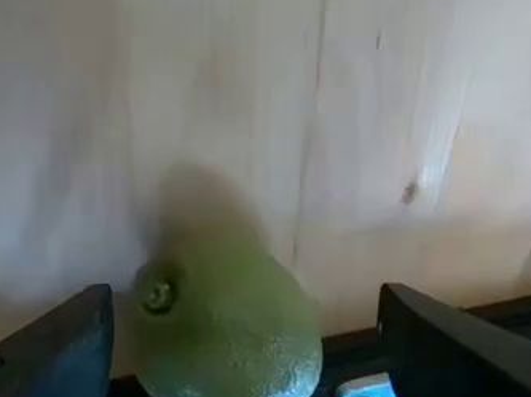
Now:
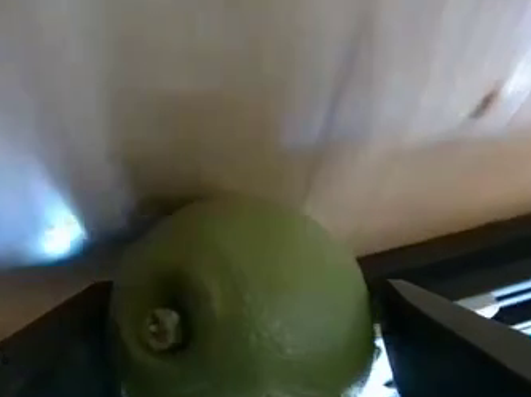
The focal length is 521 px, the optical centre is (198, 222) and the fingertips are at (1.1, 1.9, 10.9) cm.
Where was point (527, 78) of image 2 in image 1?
[434, 173]
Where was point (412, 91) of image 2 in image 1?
[354, 178]
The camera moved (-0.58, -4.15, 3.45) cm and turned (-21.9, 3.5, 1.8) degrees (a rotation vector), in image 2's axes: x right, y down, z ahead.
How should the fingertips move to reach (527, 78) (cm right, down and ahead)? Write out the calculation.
In image 1: (434, 173)
Lens distortion: small
Without the rotation = (434, 173) rotated by (21.9, -3.5, -1.8) degrees = (417, -50)
Disparity in y = -50 − 78 = -128 px
Pixels from centre = -50 − 222 = -272 px
Depth = (focal length × move down − pixels from centre × move ahead) ÷ disparity = (521 × (-4.15) − (-272) × 3.45) ÷ (-128) = (-2162.15 − (-938.4)) ÷ (-128) = -1223.75 ÷ (-128) = 9.6 cm
Right of the camera = (x − centre x) × depth ÷ focal length = (527 − 198) × 9.6 ÷ 521 = 6.1 cm
Down from the camera = (y − centre y) × depth ÷ focal length = (78 − 222) × 9.6 ÷ 521 = -2.7 cm
From the fingertips = (right, down, depth) − fingertips = (6.1, -2.7, 9.6) − (1.1, 1.9, 10.9) = (5.0, -4.6, -1.3) cm
Between the fingers? no
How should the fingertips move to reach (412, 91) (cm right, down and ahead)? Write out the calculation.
In image 1: (354, 178)
Lens distortion: small
Without the rotation = (354, 178) rotated by (21.9, -3.5, -1.8) degrees = (331, -43)
Disparity in y = -43 − 91 = -134 px
Pixels from centre = -43 − 222 = -265 px
Depth = (focal length × move down − pixels from centre × move ahead) ÷ disparity = (521 × (-4.15) − (-265) × 3.45) ÷ (-134) = (-2162.15 − (-914.25)) ÷ (-134) = -1247.9 ÷ (-134) = 9.3 cm
Right of the camera = (x − centre x) × depth ÷ focal length = (412 − 198) × 9.3 ÷ 521 = 3.8 cm
Down from the camera = (y − centre y) × depth ÷ focal length = (91 − 222) × 9.3 ÷ 521 = -2.3 cm
From the fingertips = (right, down, depth) − fingertips = (3.8, -2.3, 9.3) − (1.1, 1.9, 10.9) = (2.7, -4.2, -1.6) cm
Between the fingers? no
